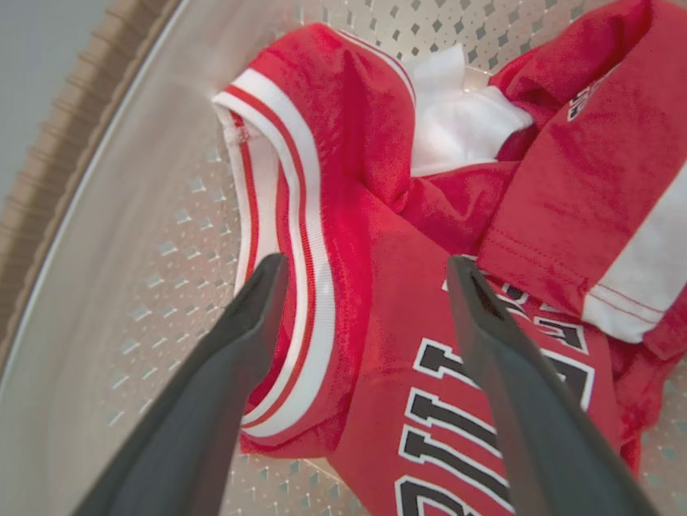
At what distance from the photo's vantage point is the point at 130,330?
0.13 metres

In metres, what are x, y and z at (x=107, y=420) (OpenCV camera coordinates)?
(-0.076, 0.053, 0.129)

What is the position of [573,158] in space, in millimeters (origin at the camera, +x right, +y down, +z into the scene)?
(95, -41, 156)

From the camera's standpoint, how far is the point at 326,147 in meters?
0.14

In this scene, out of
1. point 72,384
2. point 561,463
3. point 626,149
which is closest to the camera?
point 561,463

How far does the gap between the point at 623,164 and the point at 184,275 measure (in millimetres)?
172

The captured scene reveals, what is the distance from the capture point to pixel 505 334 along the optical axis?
0.259 ft

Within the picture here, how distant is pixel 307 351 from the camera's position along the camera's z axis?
161 mm

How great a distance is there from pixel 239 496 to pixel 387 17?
22.2 cm

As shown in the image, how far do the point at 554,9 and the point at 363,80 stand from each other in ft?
0.34

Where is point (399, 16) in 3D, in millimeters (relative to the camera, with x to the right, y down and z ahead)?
(26, -113, 178)

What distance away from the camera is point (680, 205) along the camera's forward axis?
140mm

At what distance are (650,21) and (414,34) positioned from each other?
0.10 metres

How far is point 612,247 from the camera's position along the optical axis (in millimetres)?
152

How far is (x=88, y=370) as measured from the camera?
0.12 meters

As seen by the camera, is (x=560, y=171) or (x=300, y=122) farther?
(x=560, y=171)

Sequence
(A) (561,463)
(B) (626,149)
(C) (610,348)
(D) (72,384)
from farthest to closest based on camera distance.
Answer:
(C) (610,348) → (B) (626,149) → (D) (72,384) → (A) (561,463)

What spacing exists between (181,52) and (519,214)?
14.0cm

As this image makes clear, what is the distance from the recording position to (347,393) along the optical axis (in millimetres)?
166

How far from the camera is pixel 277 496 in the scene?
18.6 centimetres

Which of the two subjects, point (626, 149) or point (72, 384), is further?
point (626, 149)

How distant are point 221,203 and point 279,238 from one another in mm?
25

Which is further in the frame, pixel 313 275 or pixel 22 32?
pixel 22 32
